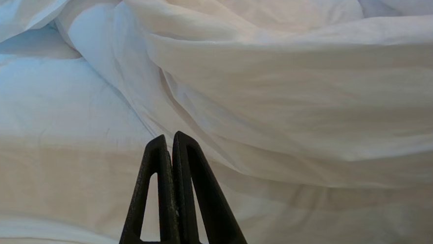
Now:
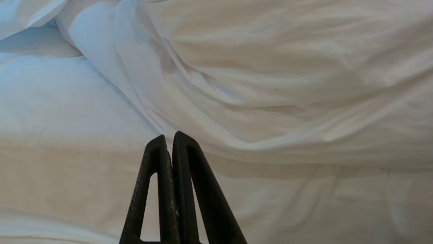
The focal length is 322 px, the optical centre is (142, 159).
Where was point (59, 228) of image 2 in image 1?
[59, 228]
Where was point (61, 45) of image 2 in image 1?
[61, 46]
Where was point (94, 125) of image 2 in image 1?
[93, 126]
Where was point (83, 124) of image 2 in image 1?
[83, 125]
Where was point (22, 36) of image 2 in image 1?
[22, 37]
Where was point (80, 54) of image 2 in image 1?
[79, 55]
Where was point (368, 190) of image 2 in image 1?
[366, 190]
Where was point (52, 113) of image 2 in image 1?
[51, 114]
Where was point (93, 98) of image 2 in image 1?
[92, 100]
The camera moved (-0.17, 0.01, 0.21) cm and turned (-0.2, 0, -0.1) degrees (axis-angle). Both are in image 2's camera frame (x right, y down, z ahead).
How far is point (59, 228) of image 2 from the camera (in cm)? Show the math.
Match in image 1: (59, 228)
Lens distortion: small
Corrected for the turn = (59, 228) rotated by (0.2, 0, 0.1) degrees = (59, 227)
Parallax in y = 227 - 228 = -1 px, too small to triangulate
Depth ~ 60.1 cm
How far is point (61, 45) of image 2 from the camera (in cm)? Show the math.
Match in image 1: (61, 46)
Lens distortion: small
Corrected for the turn = (61, 46) rotated by (0.2, 0, 0.1) degrees = (61, 45)
Parallax in x = 61 - 61 = 0 px, too small to triangulate
Depth ~ 61.6 cm
